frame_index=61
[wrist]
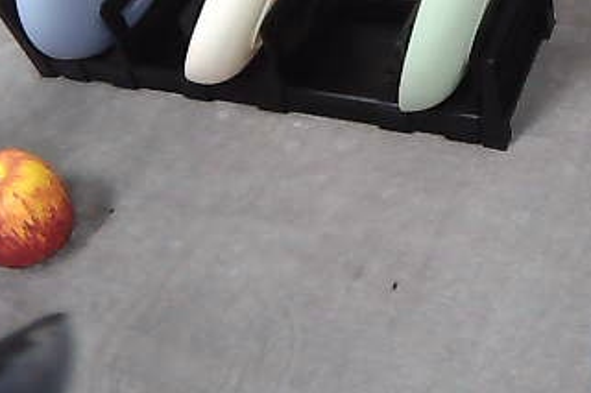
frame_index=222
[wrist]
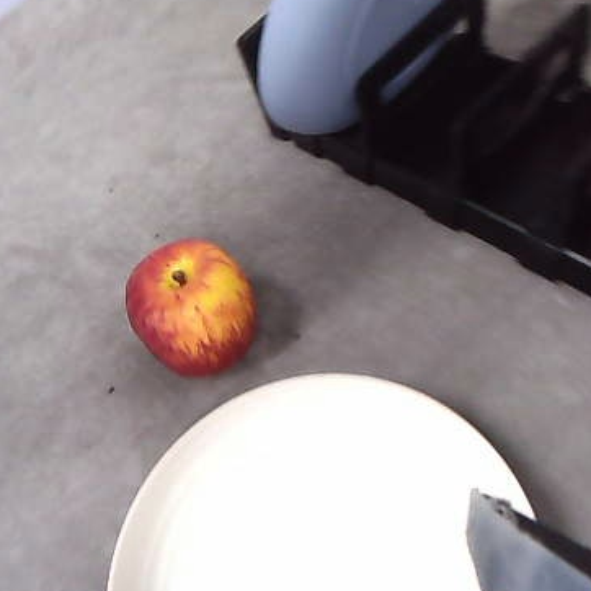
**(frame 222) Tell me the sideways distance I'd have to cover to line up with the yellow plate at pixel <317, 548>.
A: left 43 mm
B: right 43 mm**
B: right 43 mm

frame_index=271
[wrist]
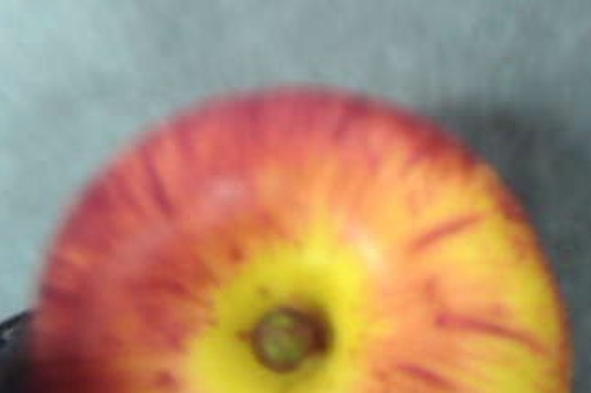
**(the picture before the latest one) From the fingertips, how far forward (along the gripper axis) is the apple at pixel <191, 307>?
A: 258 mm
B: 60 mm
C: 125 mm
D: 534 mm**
A: 258 mm

